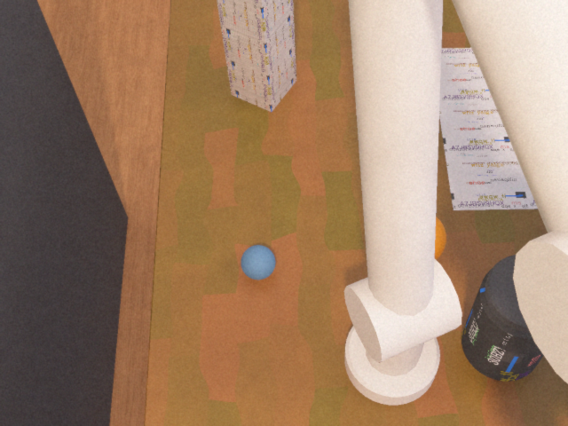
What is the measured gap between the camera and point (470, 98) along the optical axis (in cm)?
104.0

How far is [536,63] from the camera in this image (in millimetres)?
310

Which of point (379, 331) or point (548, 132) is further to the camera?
point (379, 331)

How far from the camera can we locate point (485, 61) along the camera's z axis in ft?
1.09

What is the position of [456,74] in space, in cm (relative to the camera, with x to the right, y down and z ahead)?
(25.7, -20.6, 106.6)

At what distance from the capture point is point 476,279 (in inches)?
34.61

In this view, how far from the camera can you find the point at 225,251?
0.92 meters

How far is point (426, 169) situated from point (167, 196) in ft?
1.65

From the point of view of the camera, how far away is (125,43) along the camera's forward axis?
2.42 m

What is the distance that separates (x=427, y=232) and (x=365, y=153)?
99 millimetres

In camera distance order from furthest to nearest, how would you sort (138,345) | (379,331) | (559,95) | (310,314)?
(138,345)
(310,314)
(379,331)
(559,95)

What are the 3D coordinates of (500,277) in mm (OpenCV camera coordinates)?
(217, 65, 719)

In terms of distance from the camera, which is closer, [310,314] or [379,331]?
[379,331]

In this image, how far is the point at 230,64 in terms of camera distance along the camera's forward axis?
1007mm

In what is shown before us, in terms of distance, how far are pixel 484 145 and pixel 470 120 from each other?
4.8 centimetres

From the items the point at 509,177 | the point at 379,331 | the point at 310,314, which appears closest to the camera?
the point at 379,331

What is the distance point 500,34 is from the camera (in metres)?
0.32

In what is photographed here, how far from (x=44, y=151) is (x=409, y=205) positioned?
0.99m

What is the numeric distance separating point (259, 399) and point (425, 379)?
0.612 feet

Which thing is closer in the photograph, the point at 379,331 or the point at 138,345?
the point at 379,331

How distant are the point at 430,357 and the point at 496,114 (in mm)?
404

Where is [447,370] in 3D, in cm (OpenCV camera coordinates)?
(18.7, 18.0, 81.7)

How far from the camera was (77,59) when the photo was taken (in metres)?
2.39
